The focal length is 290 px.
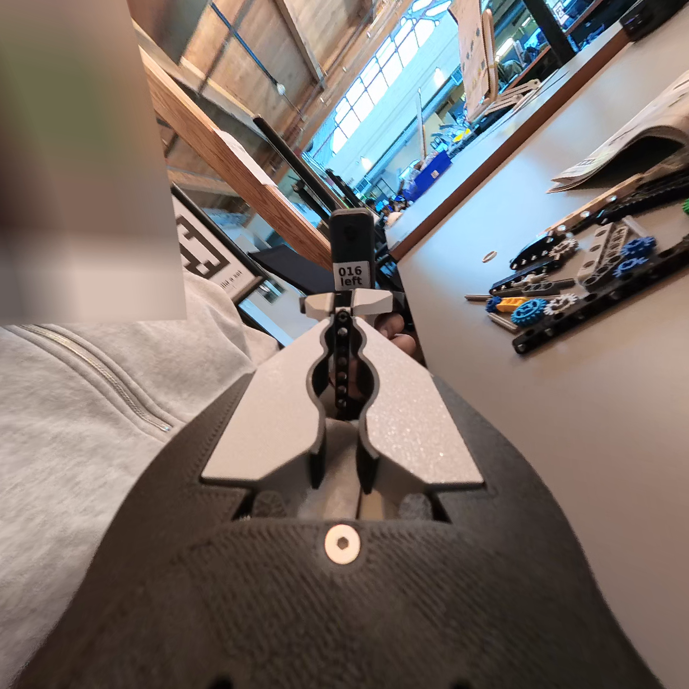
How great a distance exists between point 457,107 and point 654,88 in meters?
6.128

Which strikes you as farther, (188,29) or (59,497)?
(188,29)

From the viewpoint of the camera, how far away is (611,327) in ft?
0.457

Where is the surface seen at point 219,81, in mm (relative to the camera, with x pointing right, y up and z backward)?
(-1511, 3180, -3492)

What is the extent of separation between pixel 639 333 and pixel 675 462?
62 mm

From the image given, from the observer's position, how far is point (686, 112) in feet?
0.531

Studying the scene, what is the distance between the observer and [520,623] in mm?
42

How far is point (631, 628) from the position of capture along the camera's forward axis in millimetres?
72

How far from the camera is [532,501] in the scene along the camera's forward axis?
0.197ft

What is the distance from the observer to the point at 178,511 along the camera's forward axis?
5.8 centimetres

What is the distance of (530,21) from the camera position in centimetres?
423.5

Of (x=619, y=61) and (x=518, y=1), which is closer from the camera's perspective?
(x=619, y=61)

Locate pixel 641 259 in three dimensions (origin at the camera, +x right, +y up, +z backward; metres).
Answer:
(0.150, 0.043, -0.146)

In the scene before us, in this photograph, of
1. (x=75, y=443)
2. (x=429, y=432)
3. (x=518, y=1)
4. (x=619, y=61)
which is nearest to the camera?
(x=429, y=432)

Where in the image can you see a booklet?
(626,131)

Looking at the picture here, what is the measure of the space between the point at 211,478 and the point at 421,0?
7.381 meters

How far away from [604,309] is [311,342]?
0.499 feet

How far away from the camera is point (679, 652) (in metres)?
0.065
